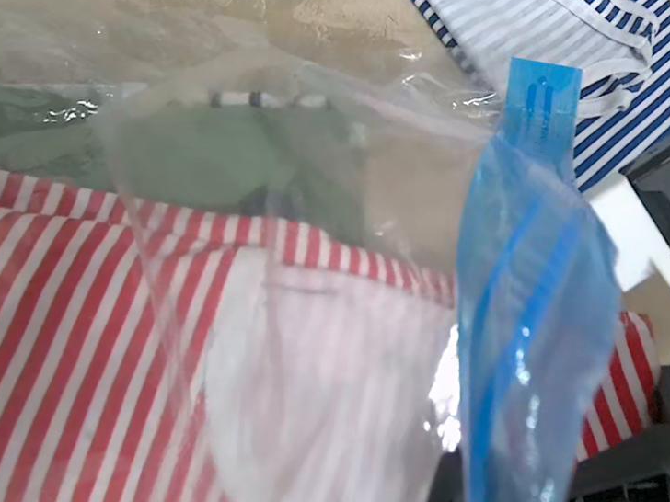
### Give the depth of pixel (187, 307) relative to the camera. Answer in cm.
Looks like 27.1 centimetres.

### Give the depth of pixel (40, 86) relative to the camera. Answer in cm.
Looks like 30.5 centimetres.

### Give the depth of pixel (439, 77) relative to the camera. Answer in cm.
Looks like 34.7 centimetres.

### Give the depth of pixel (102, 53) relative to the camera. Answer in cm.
Looks like 31.5 centimetres.

